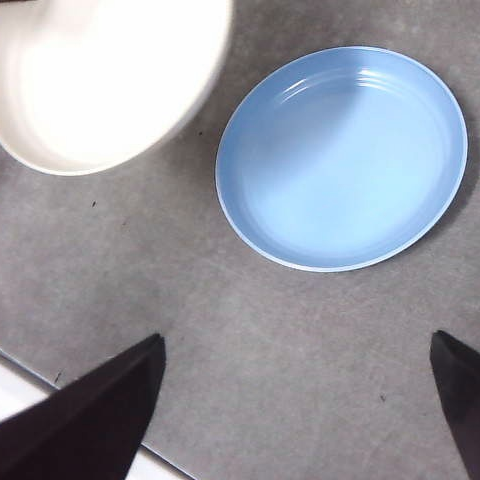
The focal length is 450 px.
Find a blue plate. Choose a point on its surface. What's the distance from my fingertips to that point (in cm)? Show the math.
Where the fingertips would meet: pixel (301, 346), depth ≈ 12.3 cm
Blue plate: pixel (342, 155), depth ≈ 37.5 cm
Ahead = object depth − fingertip depth = 37.5 − 12.3 = 25.2 cm
Right of the fingertips ≈ 3.6 cm
Down from the fingertips ≈ -9.9 cm
Straight-line distance = √(ahead² + right² + down²) = √(25.2² + 3.6² + (-9.9)²) = 27.3 cm
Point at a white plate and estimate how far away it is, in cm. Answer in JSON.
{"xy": [100, 75], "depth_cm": 35.2}
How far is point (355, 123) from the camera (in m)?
0.382
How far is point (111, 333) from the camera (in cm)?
37.9
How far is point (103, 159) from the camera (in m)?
0.319
